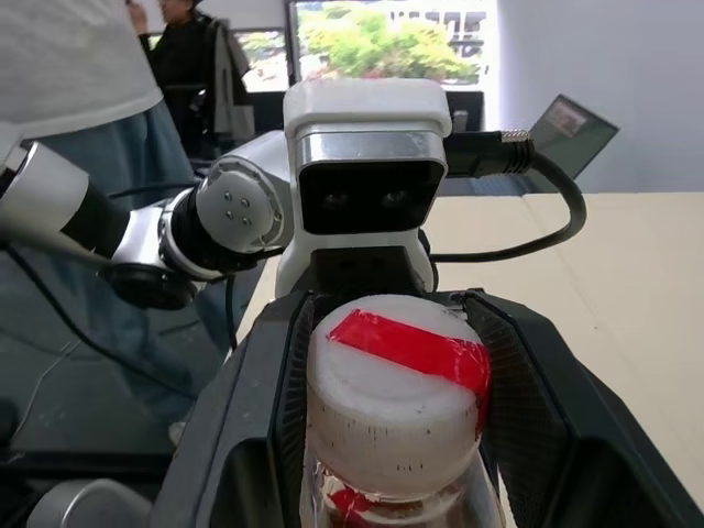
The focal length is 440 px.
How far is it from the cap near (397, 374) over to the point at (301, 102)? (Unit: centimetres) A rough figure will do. 7 cm
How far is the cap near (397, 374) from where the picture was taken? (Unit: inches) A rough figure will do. 3 in
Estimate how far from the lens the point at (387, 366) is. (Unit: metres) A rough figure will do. 0.08 m
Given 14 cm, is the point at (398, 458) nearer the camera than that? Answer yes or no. yes
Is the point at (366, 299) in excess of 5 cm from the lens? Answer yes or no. yes
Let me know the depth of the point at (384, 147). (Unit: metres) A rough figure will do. 0.11 m
